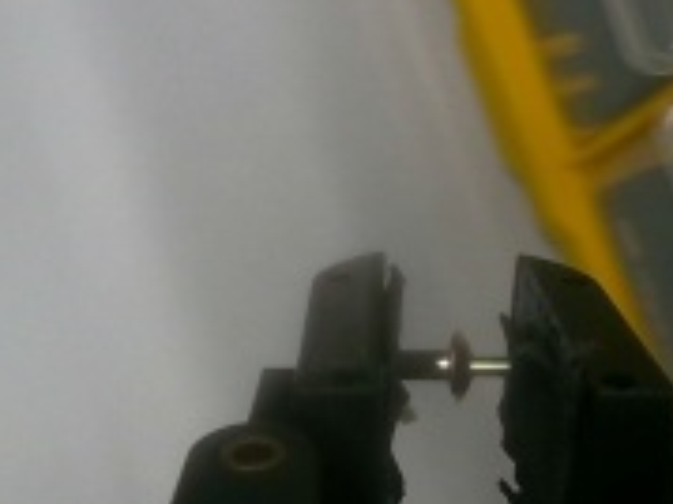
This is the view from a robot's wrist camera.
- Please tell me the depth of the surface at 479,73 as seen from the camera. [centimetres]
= 28.6
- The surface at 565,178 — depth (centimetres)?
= 26.5
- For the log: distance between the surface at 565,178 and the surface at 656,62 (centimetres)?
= 7.4
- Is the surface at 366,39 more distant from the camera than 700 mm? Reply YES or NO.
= NO
